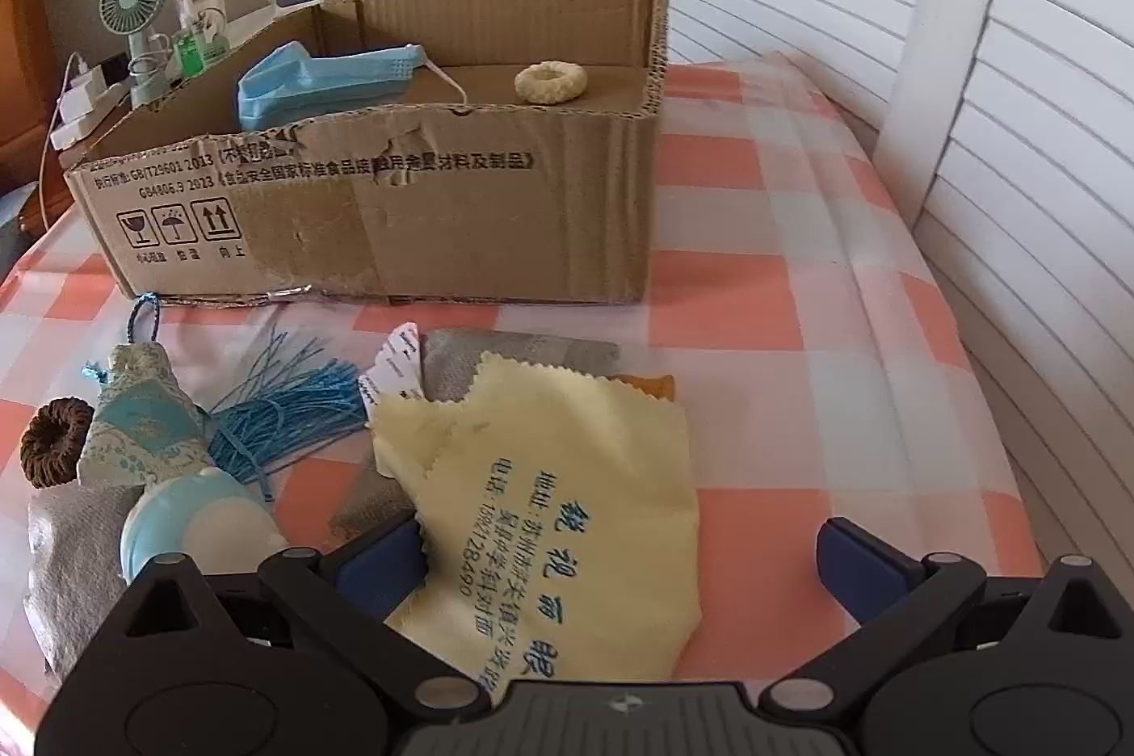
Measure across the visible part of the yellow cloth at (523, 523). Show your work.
True size ≈ 7.0 cm
Opposite edges: (424, 531), (697, 509)
Size in the image = sqrt((697 - 424)^2 + (531 - 509)^2) = 274 px
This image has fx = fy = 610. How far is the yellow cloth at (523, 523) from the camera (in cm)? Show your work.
Depth = focal length * true size / size in the image = 610 * 7.0 / 274 = 15.6 cm
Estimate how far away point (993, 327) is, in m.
0.293
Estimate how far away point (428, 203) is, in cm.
18.5
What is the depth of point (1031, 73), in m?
0.218
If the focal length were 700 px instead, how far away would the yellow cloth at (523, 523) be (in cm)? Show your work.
Depth = focal length * true size / size in the image = 700 * 7.0 / 274 = 17.9 cm
